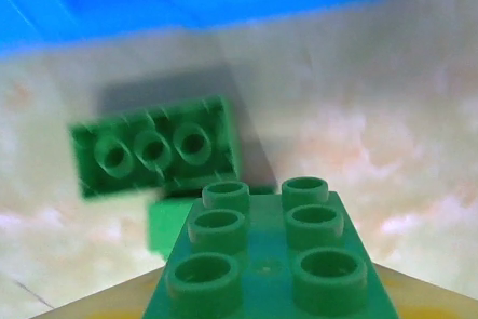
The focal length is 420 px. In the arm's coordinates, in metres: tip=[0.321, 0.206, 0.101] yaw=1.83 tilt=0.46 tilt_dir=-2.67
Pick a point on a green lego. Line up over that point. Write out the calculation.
Green lego: at (264, 279)
Going straight down, the gripper lands at: (289, 204)
Error right in the picture ≈ 0.002 m
Error up in the picture ≈ 0.011 m, after correcting for the viewing angle (in raw pixels, the point is below the landing spot)
Picture right, in the arm's axes = (cos(yaw), sin(yaw)) = (cos(1.83), sin(1.83)) = (-0.256, 0.967)
Picture up, in the arm's axes = (-sin(yaw), cos(yaw)) = (-0.967, -0.256)
Move = error right × picture right + error up × picture up = 0.002 × (-0.256, 0.967) + 0.011 × (-0.967, -0.256) = (-0.011, -0.001) m
New position = tip + move = (0.321, 0.206) + (-0.011, -0.001) = (0.310, 0.205) m
Length of the move = √((-0.011)² + (-0.001)²) = 0.011 m
Already lined up (within 0.02 m)? 0.011 < 0.02, so yes
